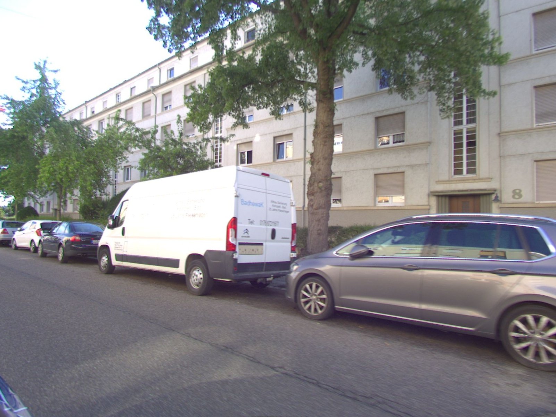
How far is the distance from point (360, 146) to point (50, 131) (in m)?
19.6

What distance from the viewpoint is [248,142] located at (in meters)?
24.9

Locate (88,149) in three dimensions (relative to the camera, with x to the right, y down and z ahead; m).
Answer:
(-14.14, -4.29, 25.38)

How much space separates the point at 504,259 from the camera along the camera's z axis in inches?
150

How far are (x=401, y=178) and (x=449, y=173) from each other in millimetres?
2183

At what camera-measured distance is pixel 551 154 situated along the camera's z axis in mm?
14015

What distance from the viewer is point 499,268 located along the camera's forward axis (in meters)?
3.67

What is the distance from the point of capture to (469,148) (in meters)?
16.5

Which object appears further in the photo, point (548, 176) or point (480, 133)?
point (480, 133)

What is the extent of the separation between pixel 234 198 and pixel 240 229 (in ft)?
1.85

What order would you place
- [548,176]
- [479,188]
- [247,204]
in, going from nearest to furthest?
[247,204] < [548,176] < [479,188]

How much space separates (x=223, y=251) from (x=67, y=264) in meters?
7.90

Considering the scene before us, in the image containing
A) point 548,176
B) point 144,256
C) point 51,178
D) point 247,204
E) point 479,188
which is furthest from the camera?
point 51,178

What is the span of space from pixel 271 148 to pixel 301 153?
254cm

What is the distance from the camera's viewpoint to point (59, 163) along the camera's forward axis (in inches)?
911

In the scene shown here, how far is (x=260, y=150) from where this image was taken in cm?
2404

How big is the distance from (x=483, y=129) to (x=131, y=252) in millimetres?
15351

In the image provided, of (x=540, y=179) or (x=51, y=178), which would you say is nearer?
(x=540, y=179)

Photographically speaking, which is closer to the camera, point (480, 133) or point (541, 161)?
point (541, 161)

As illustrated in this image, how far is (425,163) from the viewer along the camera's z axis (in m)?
17.0

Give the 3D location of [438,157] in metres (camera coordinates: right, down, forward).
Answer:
(7.63, -2.37, 16.77)

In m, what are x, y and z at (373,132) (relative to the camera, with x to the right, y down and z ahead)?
(5.11, -3.94, 18.79)

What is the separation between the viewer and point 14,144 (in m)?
24.2
